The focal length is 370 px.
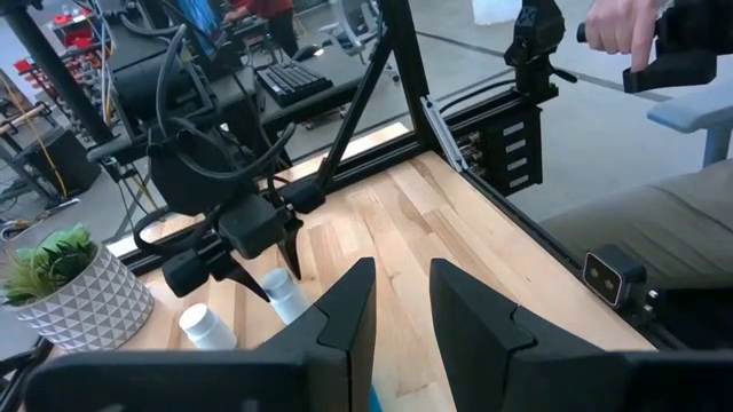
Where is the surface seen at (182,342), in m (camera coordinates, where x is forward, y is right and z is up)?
(0.589, -0.299, -0.213)

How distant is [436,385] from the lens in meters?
0.380

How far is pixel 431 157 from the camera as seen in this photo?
0.772 m

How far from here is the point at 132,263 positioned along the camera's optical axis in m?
0.797

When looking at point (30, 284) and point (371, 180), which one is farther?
point (371, 180)

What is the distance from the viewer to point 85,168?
435.5cm

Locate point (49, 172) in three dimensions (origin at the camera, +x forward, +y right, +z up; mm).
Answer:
(4193, -3659, 426)

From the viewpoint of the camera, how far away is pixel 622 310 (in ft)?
1.278

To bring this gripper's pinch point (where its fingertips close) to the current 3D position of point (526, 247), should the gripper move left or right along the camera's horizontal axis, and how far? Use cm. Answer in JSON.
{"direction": "right", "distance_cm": 20.1}

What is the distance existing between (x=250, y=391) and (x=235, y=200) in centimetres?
34.7

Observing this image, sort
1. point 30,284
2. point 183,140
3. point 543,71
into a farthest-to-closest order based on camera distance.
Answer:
point 543,71, point 30,284, point 183,140

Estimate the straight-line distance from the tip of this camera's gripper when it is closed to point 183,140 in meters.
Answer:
0.282

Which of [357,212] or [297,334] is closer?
[297,334]

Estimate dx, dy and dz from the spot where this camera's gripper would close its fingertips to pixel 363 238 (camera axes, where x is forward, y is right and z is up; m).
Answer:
(0.501, -0.020, -0.029)

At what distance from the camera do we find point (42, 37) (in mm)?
737

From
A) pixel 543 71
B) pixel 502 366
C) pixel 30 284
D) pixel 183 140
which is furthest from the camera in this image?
pixel 543 71

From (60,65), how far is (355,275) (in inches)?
38.98

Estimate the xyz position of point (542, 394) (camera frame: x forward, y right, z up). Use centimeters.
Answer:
(5.0, 2.4, -2.5)

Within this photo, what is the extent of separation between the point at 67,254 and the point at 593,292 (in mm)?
732

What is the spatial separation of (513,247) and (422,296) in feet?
0.474

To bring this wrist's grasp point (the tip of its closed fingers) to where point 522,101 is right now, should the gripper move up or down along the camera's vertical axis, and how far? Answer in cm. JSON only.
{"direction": "up", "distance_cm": 24.3}

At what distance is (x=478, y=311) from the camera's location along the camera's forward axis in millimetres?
72

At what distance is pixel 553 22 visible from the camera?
658mm

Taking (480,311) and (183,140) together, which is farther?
(183,140)

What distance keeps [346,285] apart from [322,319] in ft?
0.059

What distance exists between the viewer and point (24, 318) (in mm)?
522

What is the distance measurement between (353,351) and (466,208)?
562 mm
